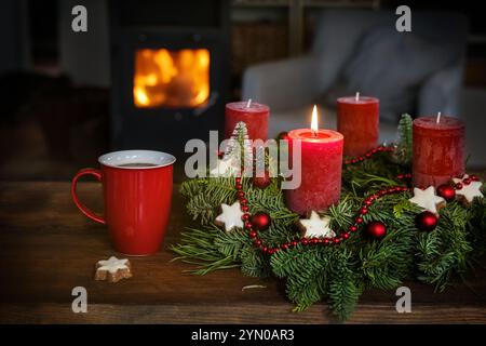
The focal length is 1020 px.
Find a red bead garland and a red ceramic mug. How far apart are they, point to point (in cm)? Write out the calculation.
Red bead garland: pixel (351, 228), depth: about 118.0 cm
Red ceramic mug: pixel (133, 198), depth: about 119.8 cm
Offset in the image plane: about 25.7 cm
Depth offset = 119.8 - 118.0 = 1.8 cm
Distance = sqrt(offset in the image plane^2 + depth offset^2) = sqrt(25.7^2 + 1.8^2) = 25.8 cm
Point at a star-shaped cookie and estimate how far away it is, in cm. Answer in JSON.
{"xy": [316, 226], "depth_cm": 117.3}
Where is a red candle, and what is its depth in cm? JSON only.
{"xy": [316, 169], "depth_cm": 119.1}
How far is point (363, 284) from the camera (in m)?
1.141
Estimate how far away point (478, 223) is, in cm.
123.9
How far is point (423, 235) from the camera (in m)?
1.181
